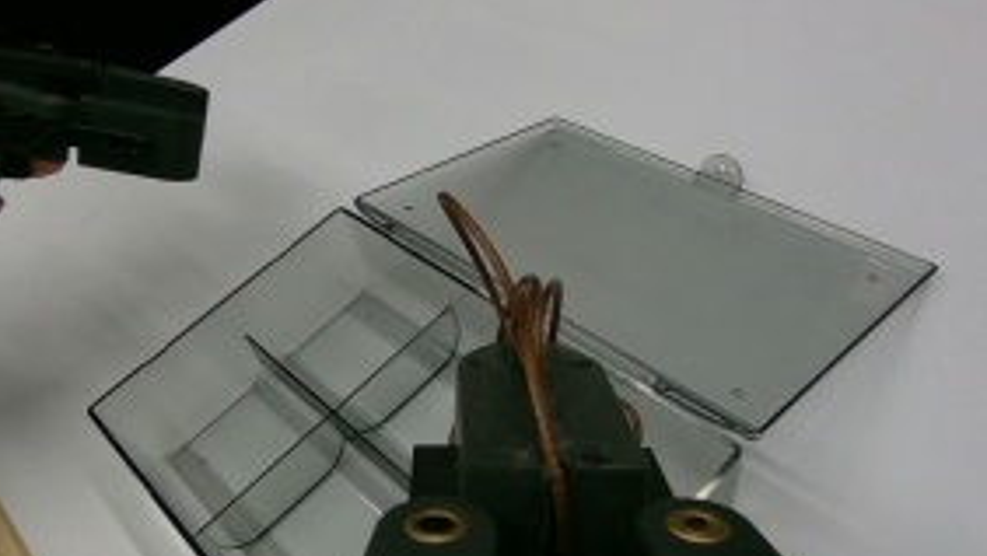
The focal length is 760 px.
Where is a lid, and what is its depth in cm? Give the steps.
Position in the image: (729, 295)
Opposite edges: (407, 179), (846, 353)
Size in pixels = sqrt((846 - 407)**2 + (353 - 179)**2) = 472 px
Actual size ~ 18.6 cm
Depth = focal length * actual size / size in pixels = 760 * 18.6 / 472 = 29.9 cm
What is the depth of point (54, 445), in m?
0.324
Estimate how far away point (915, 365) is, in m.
0.253
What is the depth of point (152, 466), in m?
0.295
